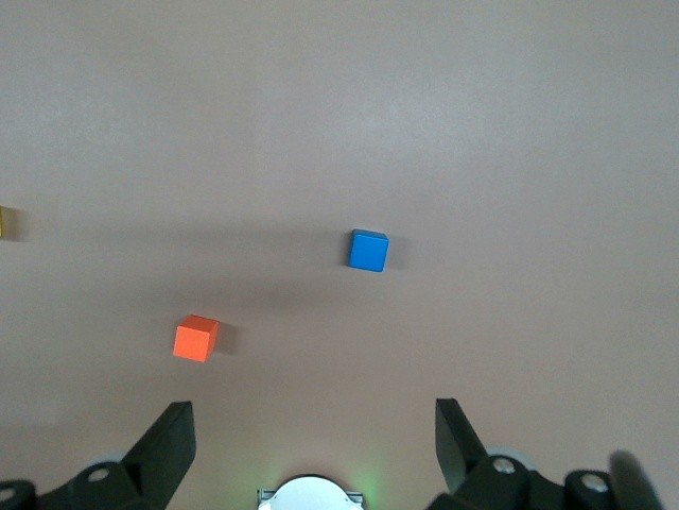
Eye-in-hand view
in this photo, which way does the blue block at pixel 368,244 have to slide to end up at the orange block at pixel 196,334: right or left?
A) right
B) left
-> B
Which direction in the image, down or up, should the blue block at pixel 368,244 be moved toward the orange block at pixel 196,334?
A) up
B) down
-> B
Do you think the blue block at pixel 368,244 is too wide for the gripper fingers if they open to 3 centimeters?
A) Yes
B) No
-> A
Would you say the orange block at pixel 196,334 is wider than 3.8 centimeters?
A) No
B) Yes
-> B
